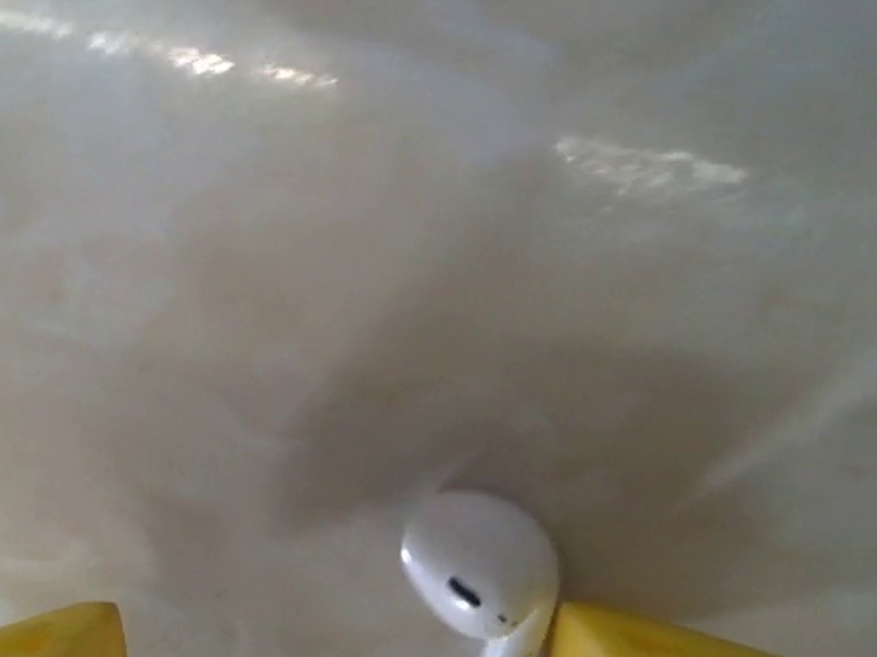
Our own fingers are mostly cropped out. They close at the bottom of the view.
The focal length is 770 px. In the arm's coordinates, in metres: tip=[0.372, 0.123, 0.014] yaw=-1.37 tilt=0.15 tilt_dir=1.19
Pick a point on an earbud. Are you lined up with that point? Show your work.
Earbud: at (480, 576)
Going straight down, the gripper lands at: (341, 612)
Offset right in the image ≈ 0.017 m
Offset up in the image ≈ 0.010 m
Image right, in the arm's axes = (cos(yaw), sin(yaw)) = (cos(-1.37), sin(-1.37)) = (0.199, -0.980)
Image up, in the arm's axes = (-sin(yaw), cos(yaw)) = (0.980, 0.199)
Move = offset right × image right + offset up × image up = 0.017 × (0.199, -0.980) + 0.010 × (0.980, 0.199) = (0.013, -0.015) m
Target = tip + move = (0.372, 0.123) + (0.013, -0.015) = (0.385, 0.108) m
Distance to move = √(0.013² + (-0.015)²) = 0.01985 m
Lined up (within 0.02 m)? 0.01985 < 0.02, so yes
